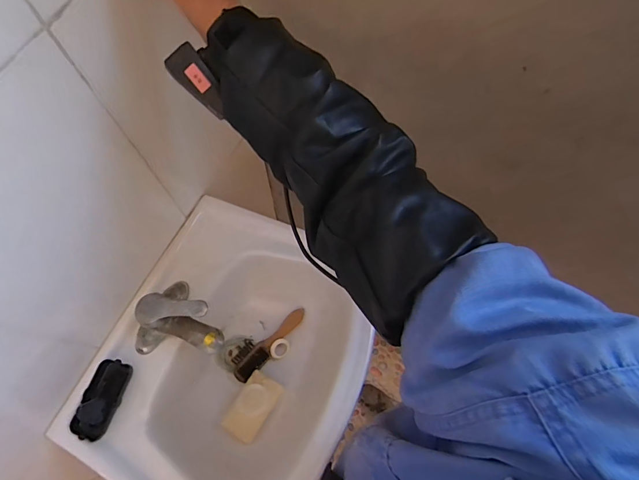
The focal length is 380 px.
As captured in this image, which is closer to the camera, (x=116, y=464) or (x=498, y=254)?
(x=498, y=254)

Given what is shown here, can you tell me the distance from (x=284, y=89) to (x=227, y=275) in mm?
465

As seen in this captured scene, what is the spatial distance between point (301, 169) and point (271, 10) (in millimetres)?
336

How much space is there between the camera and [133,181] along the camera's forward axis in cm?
52.6

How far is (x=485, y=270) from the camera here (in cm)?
21.6

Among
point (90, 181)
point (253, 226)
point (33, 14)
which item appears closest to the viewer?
point (33, 14)

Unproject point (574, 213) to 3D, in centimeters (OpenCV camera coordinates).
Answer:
(50.2, -5.2, 75.8)

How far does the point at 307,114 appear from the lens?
319 millimetres

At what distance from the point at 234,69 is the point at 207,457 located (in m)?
0.620

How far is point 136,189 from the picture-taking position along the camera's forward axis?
53.9 cm

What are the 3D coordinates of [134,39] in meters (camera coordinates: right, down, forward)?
(-0.206, -0.224, 0.430)

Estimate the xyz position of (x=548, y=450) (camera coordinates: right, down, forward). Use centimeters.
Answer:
(9.6, 8.8, 16.2)

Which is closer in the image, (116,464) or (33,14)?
(33,14)

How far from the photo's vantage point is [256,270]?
72.7 cm

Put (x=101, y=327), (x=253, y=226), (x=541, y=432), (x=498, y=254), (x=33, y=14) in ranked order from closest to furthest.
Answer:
(x=541, y=432)
(x=498, y=254)
(x=33, y=14)
(x=101, y=327)
(x=253, y=226)

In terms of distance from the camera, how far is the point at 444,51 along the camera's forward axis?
1.565 feet

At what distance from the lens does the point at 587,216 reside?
0.729m

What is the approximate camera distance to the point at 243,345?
0.744 metres

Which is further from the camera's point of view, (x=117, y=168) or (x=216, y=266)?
(x=216, y=266)

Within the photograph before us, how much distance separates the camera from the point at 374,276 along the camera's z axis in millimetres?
275

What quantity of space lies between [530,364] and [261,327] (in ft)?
2.058

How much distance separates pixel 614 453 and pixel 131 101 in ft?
1.711

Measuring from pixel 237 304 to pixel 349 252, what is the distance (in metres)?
0.490
